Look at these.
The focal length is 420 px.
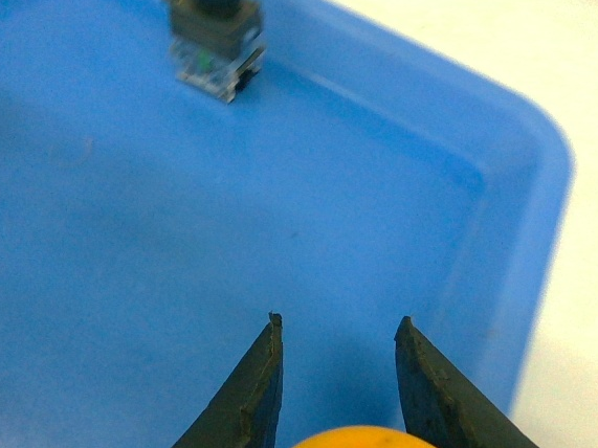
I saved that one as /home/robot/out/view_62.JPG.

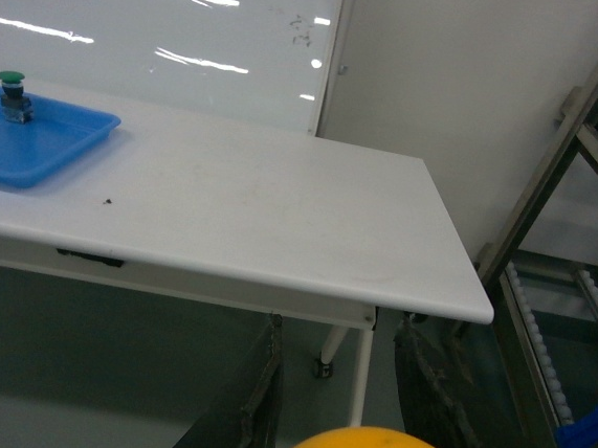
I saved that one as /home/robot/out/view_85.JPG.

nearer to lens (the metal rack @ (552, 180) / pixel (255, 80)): pixel (255, 80)
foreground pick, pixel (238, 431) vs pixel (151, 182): pixel (238, 431)
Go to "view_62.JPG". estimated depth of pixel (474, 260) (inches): 6.9
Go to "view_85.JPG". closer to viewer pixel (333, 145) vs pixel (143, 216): pixel (143, 216)
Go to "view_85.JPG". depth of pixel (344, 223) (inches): 25.8
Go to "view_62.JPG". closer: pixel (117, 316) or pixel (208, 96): pixel (117, 316)
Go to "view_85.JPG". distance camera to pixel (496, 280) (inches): 49.9
